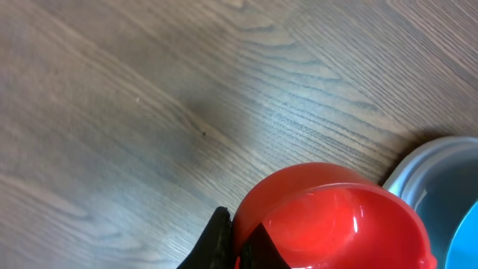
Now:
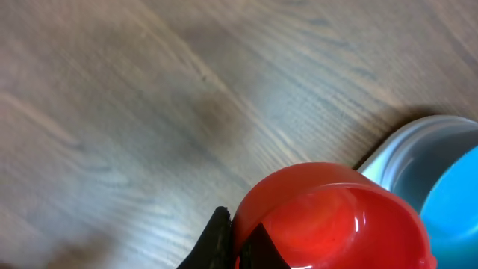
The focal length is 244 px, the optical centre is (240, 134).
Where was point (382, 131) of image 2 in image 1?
[390, 159]
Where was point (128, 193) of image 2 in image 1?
[143, 255]
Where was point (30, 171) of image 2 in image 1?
[40, 248]
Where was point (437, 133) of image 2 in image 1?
[447, 161]
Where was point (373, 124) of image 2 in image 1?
[379, 153]
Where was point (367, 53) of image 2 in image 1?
[364, 85]
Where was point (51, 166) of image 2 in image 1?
[62, 239]
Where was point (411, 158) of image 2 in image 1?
[425, 191]
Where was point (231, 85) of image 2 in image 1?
[232, 136]
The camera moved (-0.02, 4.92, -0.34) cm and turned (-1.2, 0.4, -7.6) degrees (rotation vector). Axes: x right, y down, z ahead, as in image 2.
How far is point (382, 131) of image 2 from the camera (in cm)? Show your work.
Same point in image 1: (390, 159)
Lens distortion: small
Corrected for the turn = (390, 159) rotated by (1.2, -0.4, 7.6) degrees = (383, 173)
Shift in y = 173 - 131 = 42 px
Pixels from centre = 173 - 134 = 39 px
Depth = (focal length × move down - pixels from centre × move ahead) / shift = (244 × 4.92 - 39 × (-0.34)) / 42 = (1200.48 - (-13.26)) / 42 = 1213.74 / 42 = 28.9 cm
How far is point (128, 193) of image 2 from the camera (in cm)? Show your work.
Same point in image 1: (143, 255)
Lens distortion: small
Corrected for the turn = (143, 255) rotated by (1.2, -0.4, 7.6) degrees = (127, 235)
Shift in y = 235 - 193 = 42 px
Pixels from centre = 235 - 134 = 101 px
Depth = (focal length × move down - pixels from centre × move ahead) / shift = (244 × 4.92 - 101 × (-0.34)) / 42 = (1200.48 - (-34.34)) / 42 = 1234.82 / 42 = 29.4 cm
